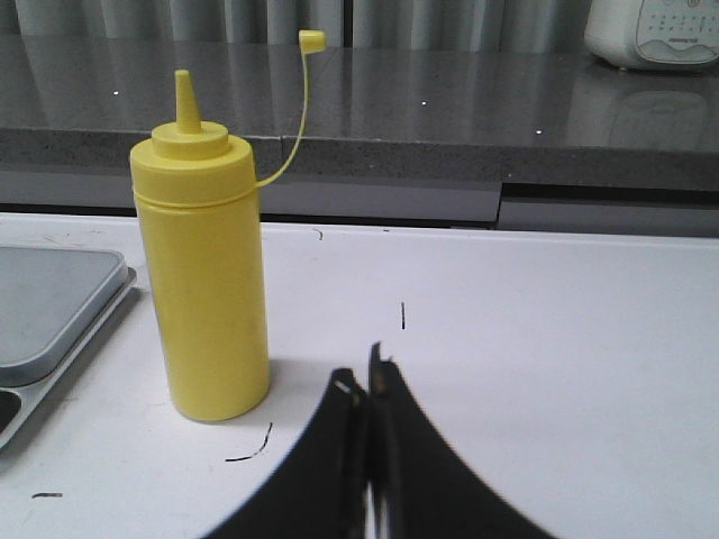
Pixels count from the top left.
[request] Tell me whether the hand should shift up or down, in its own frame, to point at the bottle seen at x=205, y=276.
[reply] down
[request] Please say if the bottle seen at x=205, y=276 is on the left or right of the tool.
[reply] left
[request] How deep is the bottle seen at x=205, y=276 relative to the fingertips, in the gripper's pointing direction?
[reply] 17.1 centimeters
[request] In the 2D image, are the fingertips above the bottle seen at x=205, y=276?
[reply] no
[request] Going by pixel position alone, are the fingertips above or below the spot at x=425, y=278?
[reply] below
